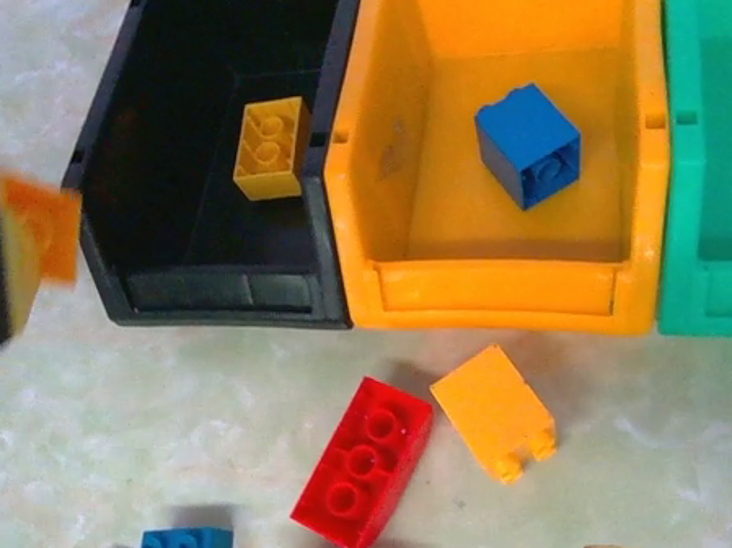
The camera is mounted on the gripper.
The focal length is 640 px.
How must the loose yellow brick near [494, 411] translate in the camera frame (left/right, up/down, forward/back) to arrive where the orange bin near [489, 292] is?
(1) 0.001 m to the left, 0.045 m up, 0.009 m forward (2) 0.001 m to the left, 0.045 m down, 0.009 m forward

1

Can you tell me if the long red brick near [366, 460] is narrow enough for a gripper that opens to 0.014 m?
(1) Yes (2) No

2

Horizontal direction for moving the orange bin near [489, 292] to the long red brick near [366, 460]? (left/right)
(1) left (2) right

1

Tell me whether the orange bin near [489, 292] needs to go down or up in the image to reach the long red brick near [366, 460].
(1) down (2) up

1

